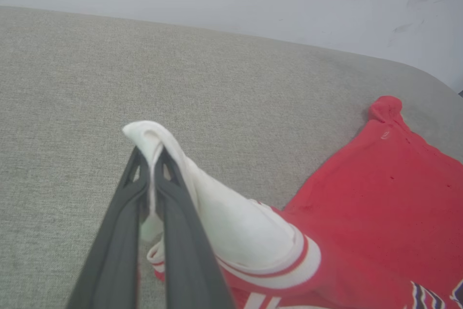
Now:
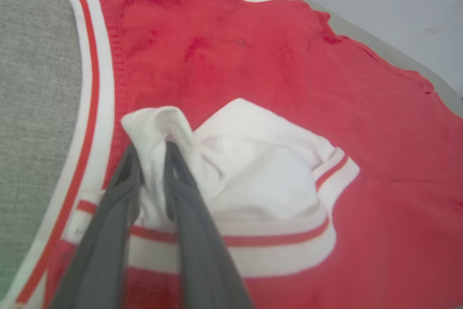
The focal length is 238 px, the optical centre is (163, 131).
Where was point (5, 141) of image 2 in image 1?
[63, 126]
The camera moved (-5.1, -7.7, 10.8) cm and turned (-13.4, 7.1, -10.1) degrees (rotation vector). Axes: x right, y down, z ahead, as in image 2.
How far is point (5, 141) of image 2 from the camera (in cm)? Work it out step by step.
Match in image 1: (63, 126)
Lens distortion: small
Without the rotation = (63, 126) rotated by (13.4, -7.1, 10.1) degrees = (29, 44)
Parallax in y = 44 - 141 = -97 px
Pixels from centre = 44 - 131 = -87 px
Depth = (focal length * move down - pixels from centre * move ahead) / parallax = (238 * (-7.7) - (-87) * 10.8) / (-97) = (-1832.6 - (-939.6)) / (-97) = -893 / (-97) = 9.2 cm
